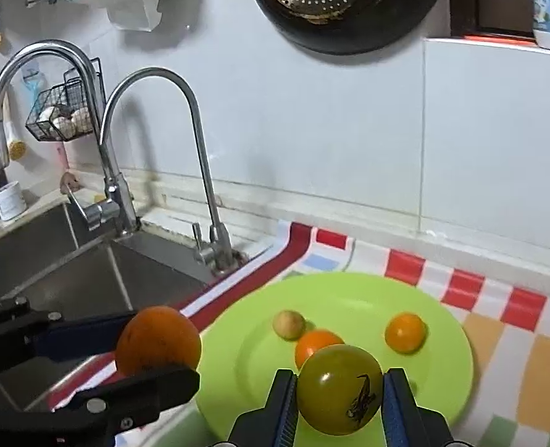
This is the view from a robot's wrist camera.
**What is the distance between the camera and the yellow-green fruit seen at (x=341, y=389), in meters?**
Estimated at 0.098 meters.

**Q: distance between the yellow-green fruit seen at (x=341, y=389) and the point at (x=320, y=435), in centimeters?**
15.2 centimeters

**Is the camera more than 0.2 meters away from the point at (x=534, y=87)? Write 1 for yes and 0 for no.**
1

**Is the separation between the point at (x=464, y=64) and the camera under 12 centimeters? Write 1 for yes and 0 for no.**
0

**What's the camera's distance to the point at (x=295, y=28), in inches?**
Somewhere near 13.9 inches.

